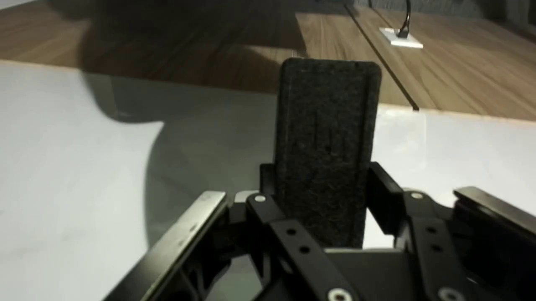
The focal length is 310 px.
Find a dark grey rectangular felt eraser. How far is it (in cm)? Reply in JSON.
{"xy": [326, 125], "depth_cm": 15.4}
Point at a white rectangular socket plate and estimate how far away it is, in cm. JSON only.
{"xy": [412, 42], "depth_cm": 81.0}
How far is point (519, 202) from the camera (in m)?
0.370
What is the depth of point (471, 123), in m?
0.494
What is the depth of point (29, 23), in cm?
67.0
